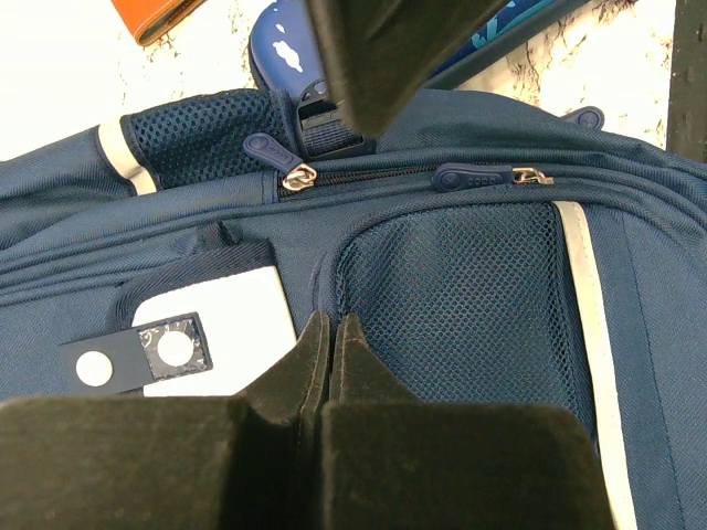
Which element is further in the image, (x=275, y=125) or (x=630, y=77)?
(x=630, y=77)

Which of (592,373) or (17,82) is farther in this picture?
(17,82)

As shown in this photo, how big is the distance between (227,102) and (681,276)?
0.654ft

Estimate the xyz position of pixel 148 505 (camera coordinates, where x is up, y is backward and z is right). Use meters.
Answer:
(-0.016, -0.029, -0.014)

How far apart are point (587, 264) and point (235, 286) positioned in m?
0.133

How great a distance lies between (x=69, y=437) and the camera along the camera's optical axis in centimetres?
3.2

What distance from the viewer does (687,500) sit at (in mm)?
151

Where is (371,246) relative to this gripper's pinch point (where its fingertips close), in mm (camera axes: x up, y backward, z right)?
(27, -5, 12)

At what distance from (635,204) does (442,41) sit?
4.05 inches

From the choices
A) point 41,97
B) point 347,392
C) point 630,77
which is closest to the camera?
point 347,392

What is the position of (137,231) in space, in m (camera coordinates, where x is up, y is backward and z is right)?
(0.017, -0.183, -0.093)

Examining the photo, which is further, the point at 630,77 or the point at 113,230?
the point at 630,77

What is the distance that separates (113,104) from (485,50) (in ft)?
0.818

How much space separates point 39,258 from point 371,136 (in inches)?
6.06

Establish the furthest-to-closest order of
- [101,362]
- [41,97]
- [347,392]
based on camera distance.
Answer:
[41,97] > [101,362] > [347,392]

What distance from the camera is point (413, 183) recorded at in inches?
7.12

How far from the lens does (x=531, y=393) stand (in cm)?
15.7

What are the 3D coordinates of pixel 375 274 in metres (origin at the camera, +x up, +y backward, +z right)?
(-0.001, -0.155, 0.007)

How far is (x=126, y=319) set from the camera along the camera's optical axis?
176 mm

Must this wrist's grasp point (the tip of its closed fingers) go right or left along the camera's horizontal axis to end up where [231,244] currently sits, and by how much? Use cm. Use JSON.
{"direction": "left", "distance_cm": 4.4}

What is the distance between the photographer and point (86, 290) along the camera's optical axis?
0.601 ft

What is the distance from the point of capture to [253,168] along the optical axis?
19.9cm

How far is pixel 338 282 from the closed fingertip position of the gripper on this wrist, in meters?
0.015

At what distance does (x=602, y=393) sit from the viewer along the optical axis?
154mm

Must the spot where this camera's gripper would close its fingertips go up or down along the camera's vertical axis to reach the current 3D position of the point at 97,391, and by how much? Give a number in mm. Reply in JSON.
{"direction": "down", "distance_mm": 31}

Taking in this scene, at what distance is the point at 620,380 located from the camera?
0.510 ft

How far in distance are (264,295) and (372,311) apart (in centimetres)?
4.4
